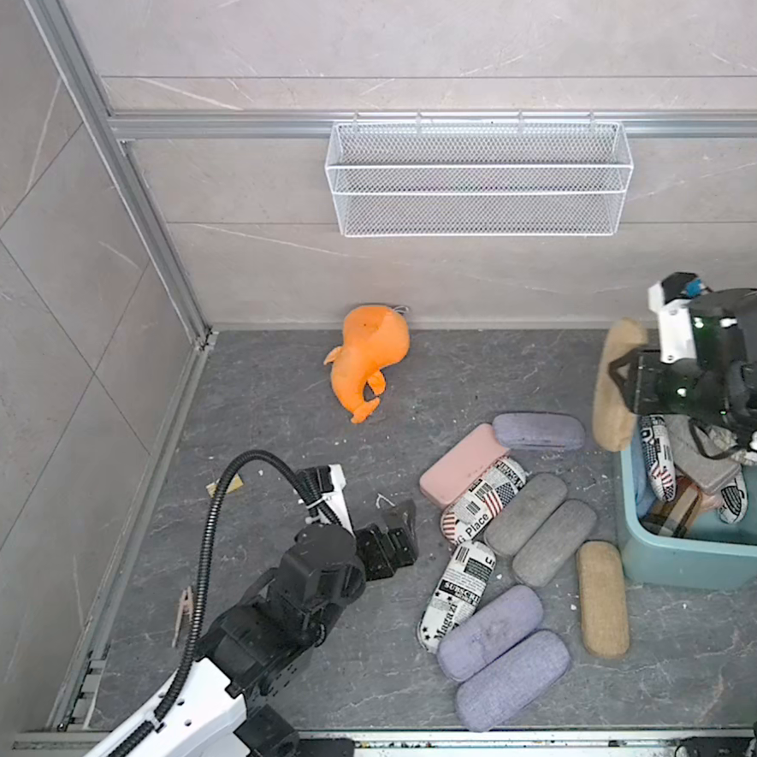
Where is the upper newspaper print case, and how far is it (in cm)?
(732, 501), 92.7 cm
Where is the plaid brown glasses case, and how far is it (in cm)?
(652, 518), 92.3 cm
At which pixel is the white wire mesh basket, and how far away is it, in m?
(393, 186), 0.901 m
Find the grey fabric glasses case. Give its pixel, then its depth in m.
(539, 494), 0.962 m
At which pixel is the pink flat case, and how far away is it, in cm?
(484, 446), 102.4 cm
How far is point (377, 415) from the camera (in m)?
1.09
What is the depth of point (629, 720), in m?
0.79
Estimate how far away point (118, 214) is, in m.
1.01
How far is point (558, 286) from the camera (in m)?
1.21
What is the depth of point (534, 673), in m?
0.80
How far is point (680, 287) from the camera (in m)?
0.64
